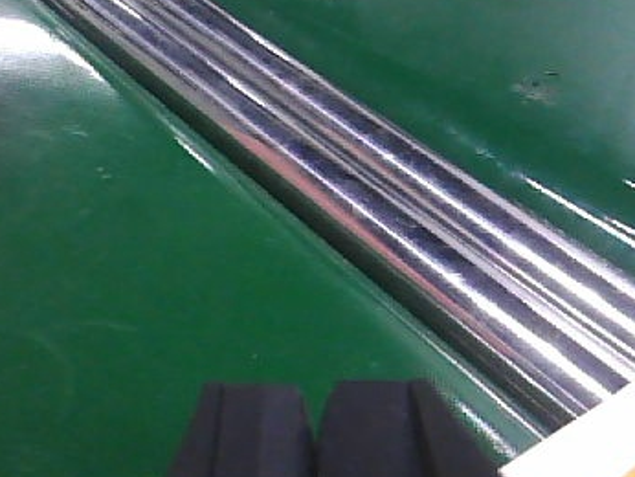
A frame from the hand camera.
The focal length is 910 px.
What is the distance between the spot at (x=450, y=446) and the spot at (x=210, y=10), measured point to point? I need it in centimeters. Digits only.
43.3
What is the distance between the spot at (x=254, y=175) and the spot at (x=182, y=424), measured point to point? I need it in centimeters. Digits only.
13.7
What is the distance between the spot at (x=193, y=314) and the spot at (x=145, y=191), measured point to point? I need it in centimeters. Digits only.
7.2
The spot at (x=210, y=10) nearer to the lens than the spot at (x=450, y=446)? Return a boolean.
False
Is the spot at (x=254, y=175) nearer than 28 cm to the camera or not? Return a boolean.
False
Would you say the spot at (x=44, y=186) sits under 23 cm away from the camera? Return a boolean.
False
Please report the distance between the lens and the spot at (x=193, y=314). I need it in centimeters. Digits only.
30.8
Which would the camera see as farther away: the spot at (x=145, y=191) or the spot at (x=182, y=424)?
spot at (x=145, y=191)
